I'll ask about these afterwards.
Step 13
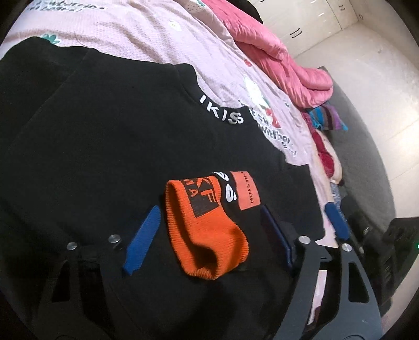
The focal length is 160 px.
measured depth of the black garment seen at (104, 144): 9.0 cm.
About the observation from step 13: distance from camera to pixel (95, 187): 7.8 cm.
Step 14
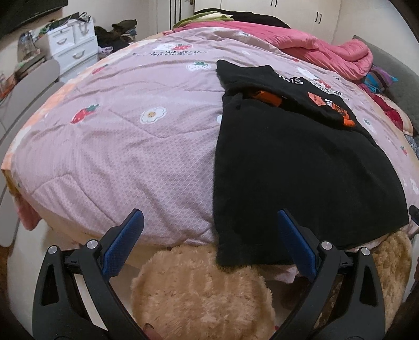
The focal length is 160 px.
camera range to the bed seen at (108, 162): 16.4 cm.
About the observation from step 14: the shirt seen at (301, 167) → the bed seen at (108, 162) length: 22.3 cm.
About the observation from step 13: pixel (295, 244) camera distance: 6.6 cm.
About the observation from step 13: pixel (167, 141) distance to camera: 13.0 cm.
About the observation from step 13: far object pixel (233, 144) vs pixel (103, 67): Pixel (233, 144).
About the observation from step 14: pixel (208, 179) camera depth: 15.7 cm.
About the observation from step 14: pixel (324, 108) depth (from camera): 28.1 cm.
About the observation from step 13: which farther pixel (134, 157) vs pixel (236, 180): Pixel (236, 180).
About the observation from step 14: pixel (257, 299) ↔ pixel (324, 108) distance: 37.8 cm.
